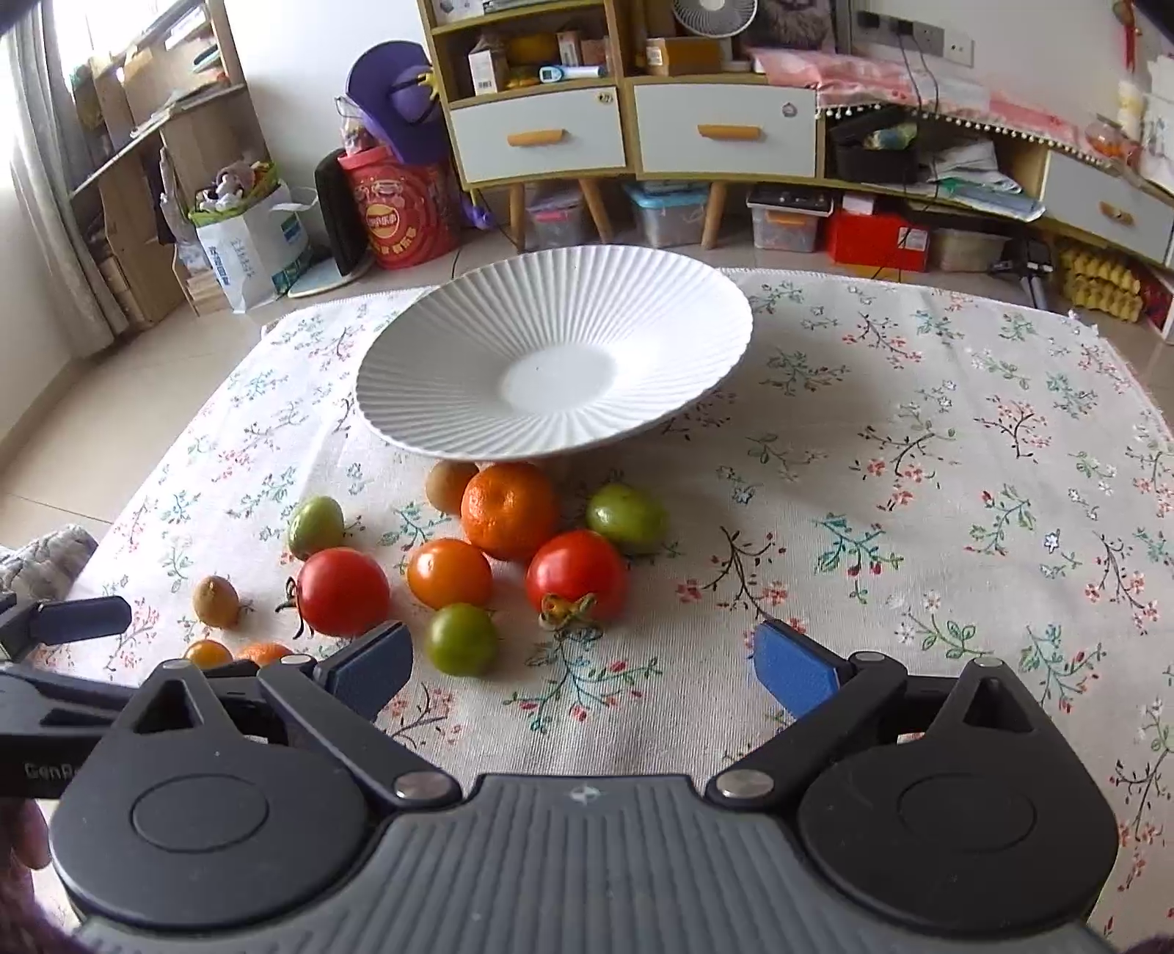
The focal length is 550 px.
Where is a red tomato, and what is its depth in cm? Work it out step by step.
Pixel: (577, 564)
Edges: (529, 565), (626, 580)
Span in the image = sqrt((626 - 529)**2 + (580 - 565)**2) = 98 px
Actual span ~ 3.5 cm
Depth = focal length * actual span / span in the image = 550 * 3.5 / 98 = 19.6 cm
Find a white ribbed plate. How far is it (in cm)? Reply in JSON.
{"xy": [560, 349], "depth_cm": 31.2}
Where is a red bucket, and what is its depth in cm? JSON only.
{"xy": [405, 203], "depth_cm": 113.8}
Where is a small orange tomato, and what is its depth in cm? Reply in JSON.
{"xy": [446, 571], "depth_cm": 20.1}
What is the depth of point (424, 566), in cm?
20.5
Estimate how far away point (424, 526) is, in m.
0.249
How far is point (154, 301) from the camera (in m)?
1.488
